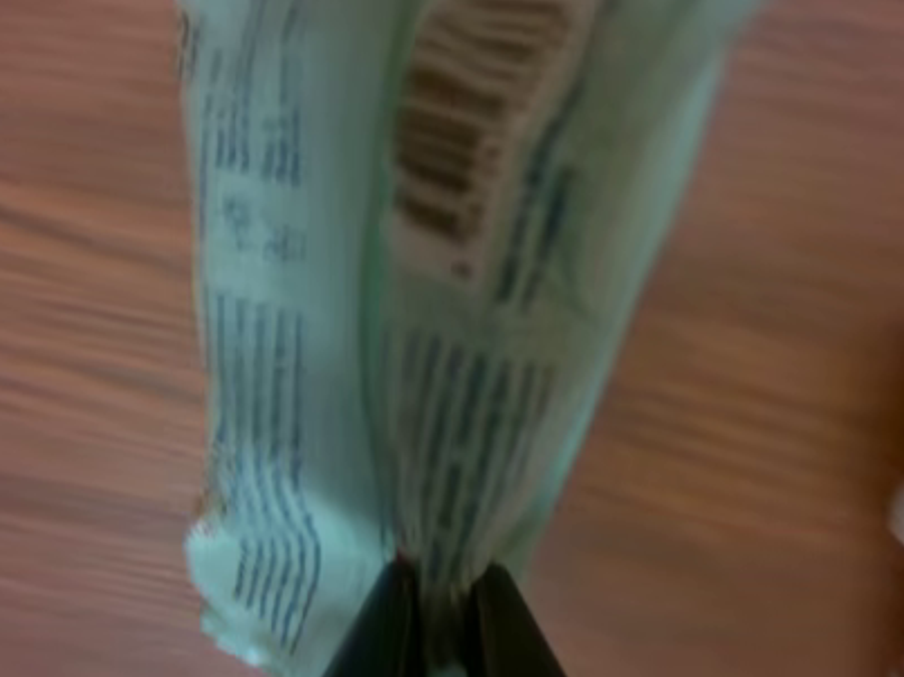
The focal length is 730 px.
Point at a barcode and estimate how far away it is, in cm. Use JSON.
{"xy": [499, 45], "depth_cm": 14.1}
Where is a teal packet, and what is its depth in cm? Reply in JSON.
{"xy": [447, 90], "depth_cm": 14.3}
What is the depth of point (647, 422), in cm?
16.7
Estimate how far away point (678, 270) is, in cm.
15.5
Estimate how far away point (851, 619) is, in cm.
18.4
